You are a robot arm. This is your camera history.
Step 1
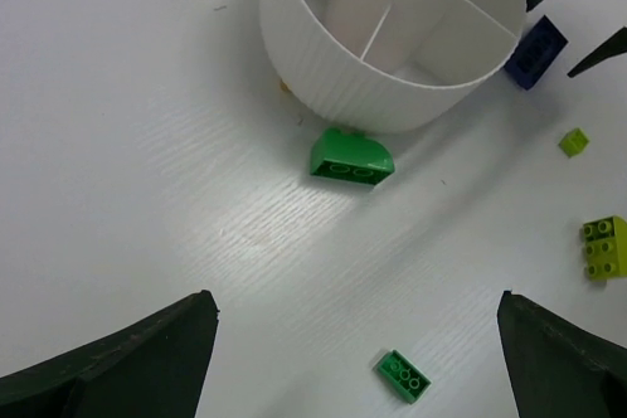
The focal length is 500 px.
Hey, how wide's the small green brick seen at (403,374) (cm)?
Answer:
Approx. 2 centimetres
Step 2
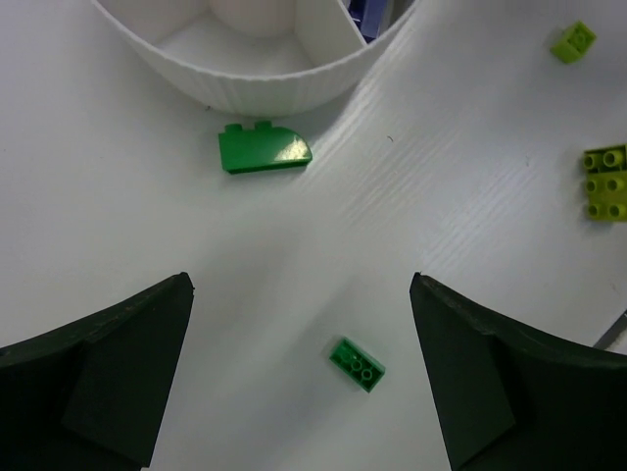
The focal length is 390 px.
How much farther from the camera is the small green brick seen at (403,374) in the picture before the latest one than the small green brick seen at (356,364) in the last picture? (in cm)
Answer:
8 centimetres
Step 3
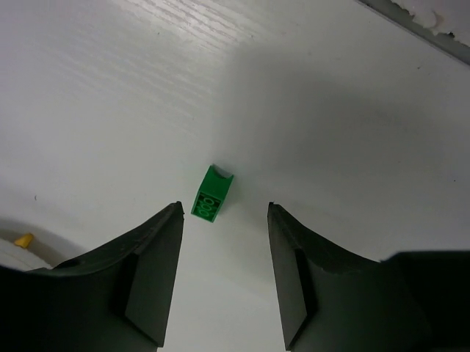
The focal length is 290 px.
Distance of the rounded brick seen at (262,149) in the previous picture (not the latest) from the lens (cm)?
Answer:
Approx. 20 centimetres
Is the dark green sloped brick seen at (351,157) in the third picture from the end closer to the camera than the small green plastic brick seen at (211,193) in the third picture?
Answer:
No
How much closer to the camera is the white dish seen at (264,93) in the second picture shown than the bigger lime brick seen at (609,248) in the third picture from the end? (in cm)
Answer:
22 centimetres
